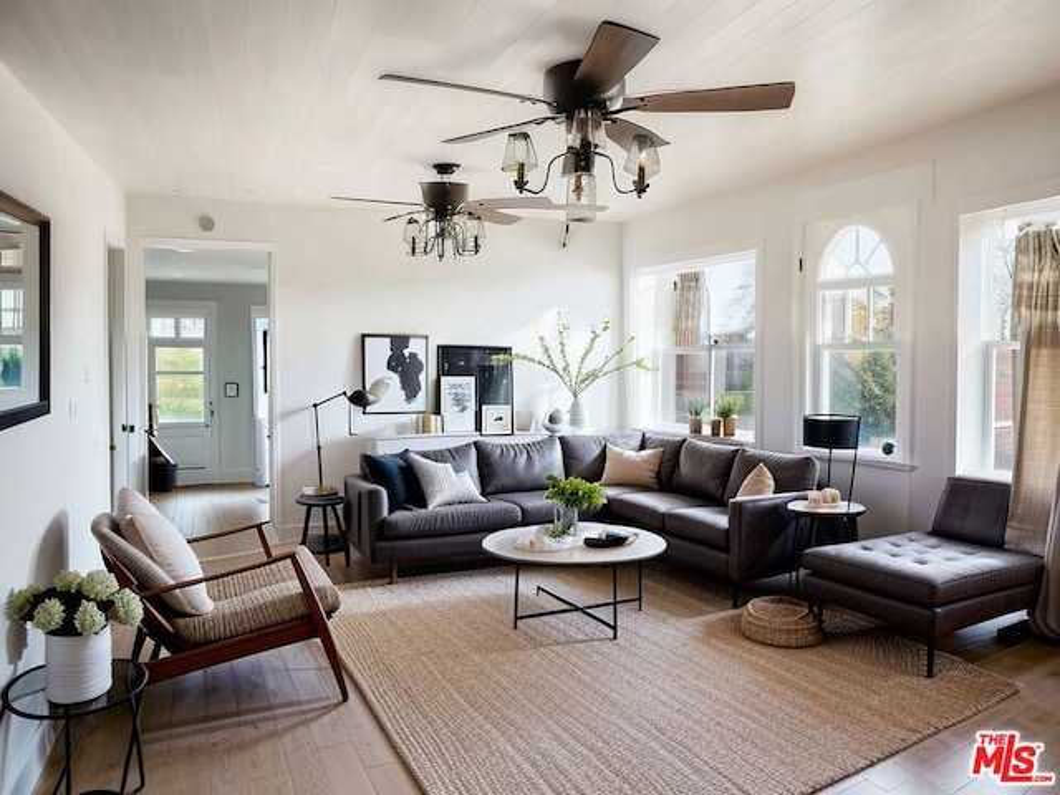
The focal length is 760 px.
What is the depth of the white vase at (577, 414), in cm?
666.4
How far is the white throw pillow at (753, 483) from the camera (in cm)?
469.9
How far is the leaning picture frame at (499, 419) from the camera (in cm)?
660.9
